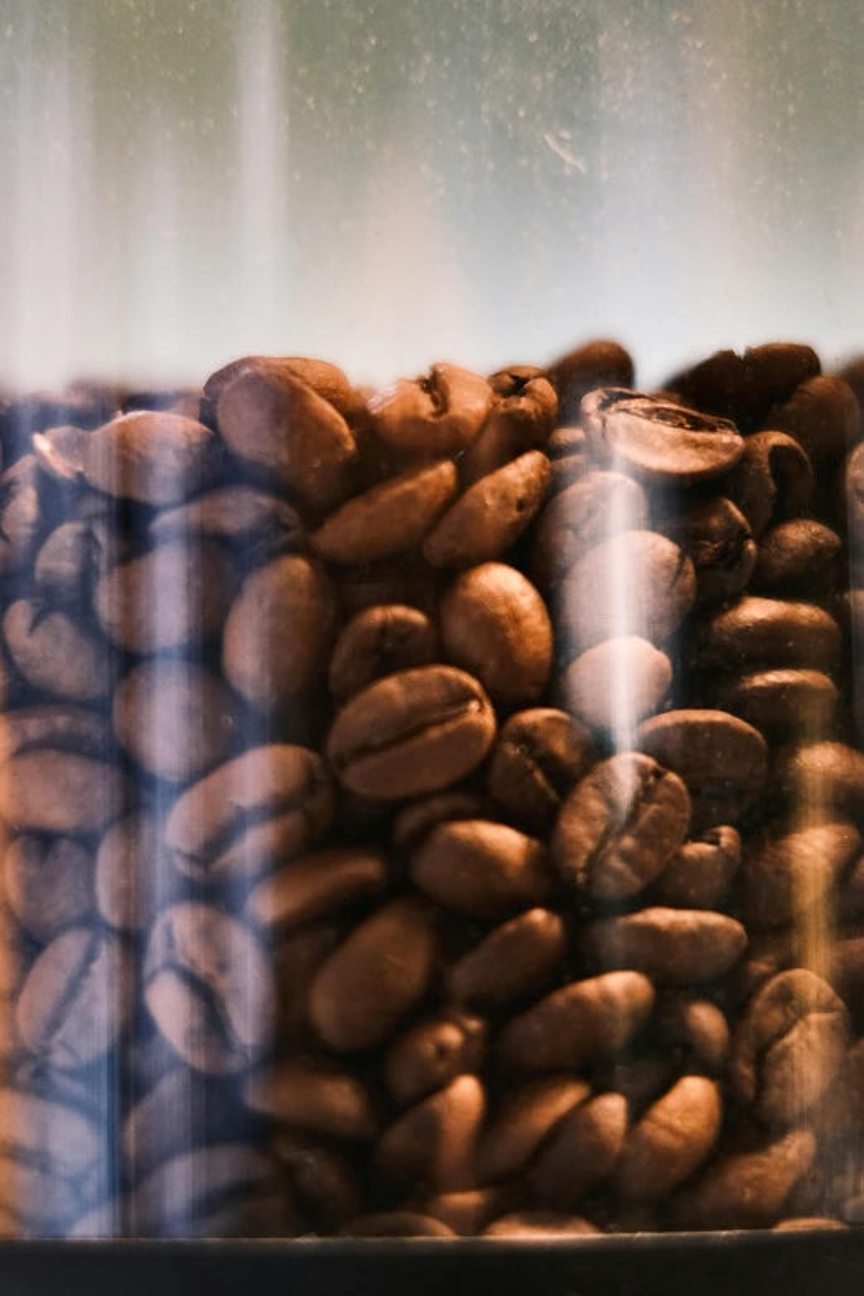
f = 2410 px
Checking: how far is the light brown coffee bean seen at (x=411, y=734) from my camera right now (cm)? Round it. About 16cm.
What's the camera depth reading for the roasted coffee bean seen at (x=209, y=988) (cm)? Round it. About 16cm.
